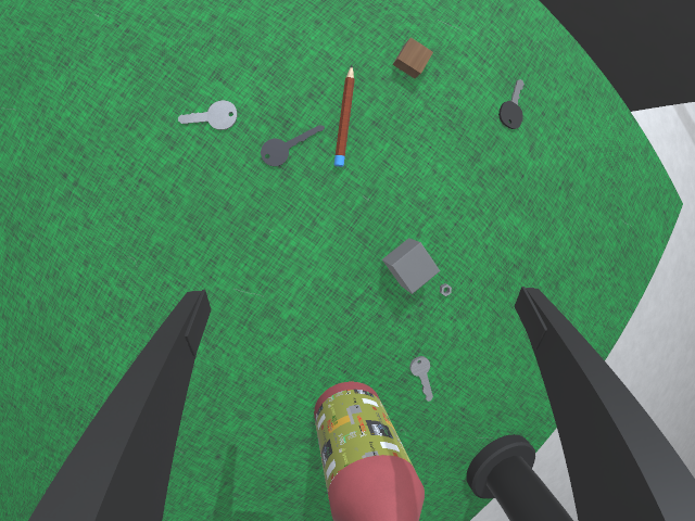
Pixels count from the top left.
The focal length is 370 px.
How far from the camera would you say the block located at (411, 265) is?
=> 11.5 inches
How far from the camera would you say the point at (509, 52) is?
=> 12.1 inches
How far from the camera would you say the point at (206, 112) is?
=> 10.7 inches
